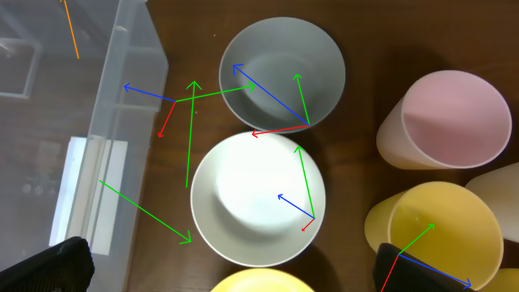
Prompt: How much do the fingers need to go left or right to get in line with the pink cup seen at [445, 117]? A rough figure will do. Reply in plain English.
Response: For the pink cup seen at [445, 117]: 0.20 metres to the right.

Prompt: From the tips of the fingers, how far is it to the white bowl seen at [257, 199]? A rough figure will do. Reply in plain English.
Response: Distance is 0.21 metres.

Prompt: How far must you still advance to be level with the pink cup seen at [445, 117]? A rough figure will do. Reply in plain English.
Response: 0.19 metres along the approach axis.

